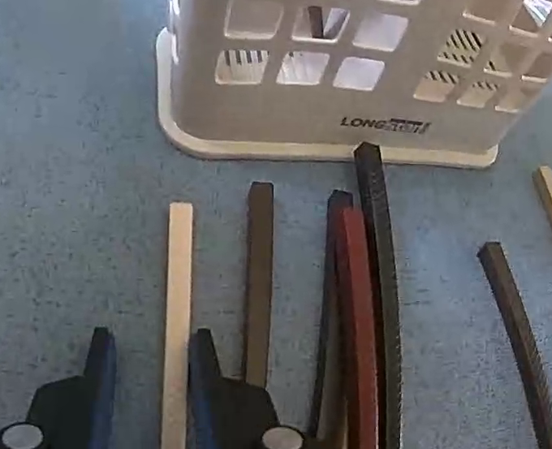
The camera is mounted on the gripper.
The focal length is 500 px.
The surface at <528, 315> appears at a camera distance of 16.5 cm.
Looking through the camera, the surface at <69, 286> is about 12.7 cm away.
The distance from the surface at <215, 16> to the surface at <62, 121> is 6.6 cm.
